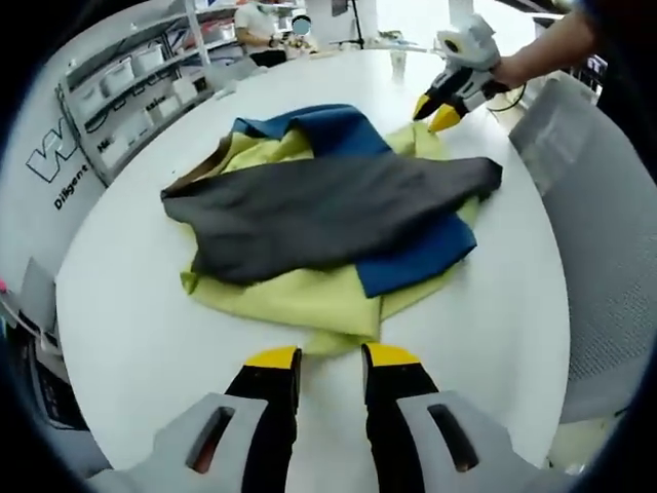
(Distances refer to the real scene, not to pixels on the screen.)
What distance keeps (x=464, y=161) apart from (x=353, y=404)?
232mm

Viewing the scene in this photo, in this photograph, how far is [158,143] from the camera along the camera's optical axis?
1.791 ft

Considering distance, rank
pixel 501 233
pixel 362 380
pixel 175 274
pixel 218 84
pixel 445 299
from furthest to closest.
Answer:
pixel 218 84
pixel 175 274
pixel 501 233
pixel 445 299
pixel 362 380

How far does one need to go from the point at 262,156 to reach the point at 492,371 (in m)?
0.322

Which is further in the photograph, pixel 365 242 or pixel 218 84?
pixel 218 84

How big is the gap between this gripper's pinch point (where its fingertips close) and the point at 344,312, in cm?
1.5

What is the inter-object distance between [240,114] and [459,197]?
529 mm

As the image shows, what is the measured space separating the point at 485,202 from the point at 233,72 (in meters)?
1.589

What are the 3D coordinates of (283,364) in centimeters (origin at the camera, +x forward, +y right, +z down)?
(8.7, -2.2, 5.3)

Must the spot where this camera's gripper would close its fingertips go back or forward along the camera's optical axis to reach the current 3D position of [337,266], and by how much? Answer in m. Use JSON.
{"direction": "forward", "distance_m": 0.023}

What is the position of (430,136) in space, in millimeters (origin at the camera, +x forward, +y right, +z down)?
(244, 132, -147)

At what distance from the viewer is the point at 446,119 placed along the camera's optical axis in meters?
0.216

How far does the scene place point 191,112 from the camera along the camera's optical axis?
0.719 meters

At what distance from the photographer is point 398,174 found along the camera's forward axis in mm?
186

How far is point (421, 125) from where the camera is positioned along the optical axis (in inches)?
10.11

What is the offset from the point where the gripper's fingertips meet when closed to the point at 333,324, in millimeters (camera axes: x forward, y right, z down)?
(3, 3, -3)

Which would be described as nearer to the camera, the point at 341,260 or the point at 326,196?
the point at 341,260

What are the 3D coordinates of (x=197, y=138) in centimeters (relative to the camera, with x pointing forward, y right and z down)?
(41.2, -33.0, -26.4)

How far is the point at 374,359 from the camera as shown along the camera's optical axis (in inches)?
3.56

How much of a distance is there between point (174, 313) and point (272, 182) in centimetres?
15.9

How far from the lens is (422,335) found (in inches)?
4.89

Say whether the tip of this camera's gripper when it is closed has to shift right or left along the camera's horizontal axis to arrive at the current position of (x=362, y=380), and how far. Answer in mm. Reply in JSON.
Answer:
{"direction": "right", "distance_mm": 21}

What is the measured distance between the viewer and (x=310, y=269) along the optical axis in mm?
146

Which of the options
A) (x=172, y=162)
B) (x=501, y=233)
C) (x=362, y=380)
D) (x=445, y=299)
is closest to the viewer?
(x=362, y=380)

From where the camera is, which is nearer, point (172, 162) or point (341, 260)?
point (341, 260)

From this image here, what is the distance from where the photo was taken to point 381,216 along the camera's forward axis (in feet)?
0.529

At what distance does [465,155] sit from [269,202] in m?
0.245
